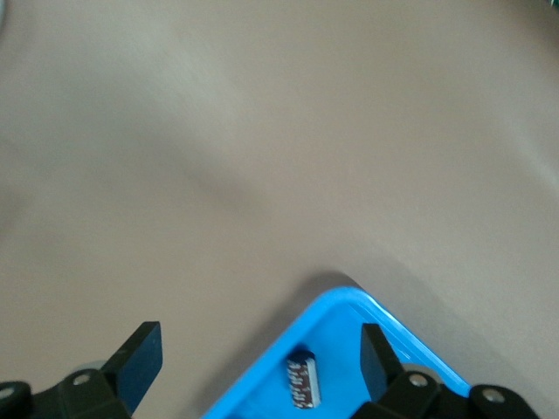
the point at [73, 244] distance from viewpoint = 35 centimetres
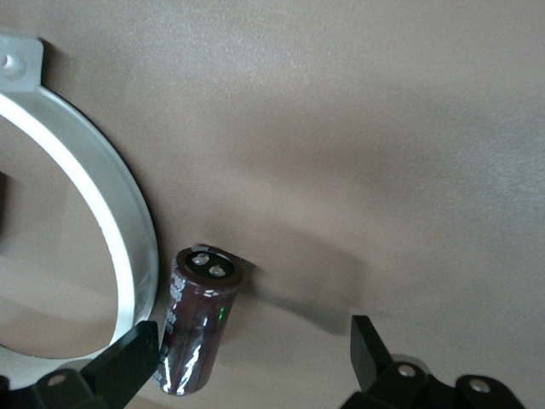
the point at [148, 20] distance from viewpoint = 13 centimetres
